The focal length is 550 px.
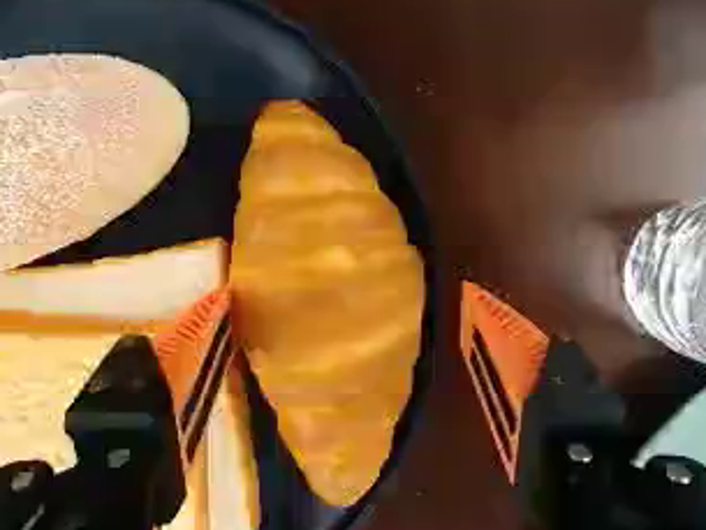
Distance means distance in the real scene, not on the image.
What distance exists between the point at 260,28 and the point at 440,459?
0.185 m

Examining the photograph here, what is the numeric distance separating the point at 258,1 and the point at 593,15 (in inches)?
5.38

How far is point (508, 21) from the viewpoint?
0.216 m

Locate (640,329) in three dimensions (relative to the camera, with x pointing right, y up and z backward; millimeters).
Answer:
(118, -26, -232)

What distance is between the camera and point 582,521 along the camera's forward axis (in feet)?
0.367

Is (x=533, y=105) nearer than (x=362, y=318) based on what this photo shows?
No

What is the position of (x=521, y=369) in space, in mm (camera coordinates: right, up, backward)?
(44, -26, -147)

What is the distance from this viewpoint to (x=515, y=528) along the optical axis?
23.8 centimetres

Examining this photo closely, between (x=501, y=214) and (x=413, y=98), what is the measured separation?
0.059 metres

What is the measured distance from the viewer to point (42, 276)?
7.75 inches

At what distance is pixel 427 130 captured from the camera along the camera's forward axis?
22.0cm

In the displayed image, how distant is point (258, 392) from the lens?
0.224 metres

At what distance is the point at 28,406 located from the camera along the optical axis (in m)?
0.187

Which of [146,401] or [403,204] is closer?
[146,401]

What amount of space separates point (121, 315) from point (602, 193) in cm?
19.2

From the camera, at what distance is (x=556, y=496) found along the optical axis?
11.9 cm

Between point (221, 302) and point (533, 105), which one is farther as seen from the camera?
point (533, 105)

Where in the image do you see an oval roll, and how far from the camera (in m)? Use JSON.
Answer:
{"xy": [21, 163], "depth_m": 0.165}
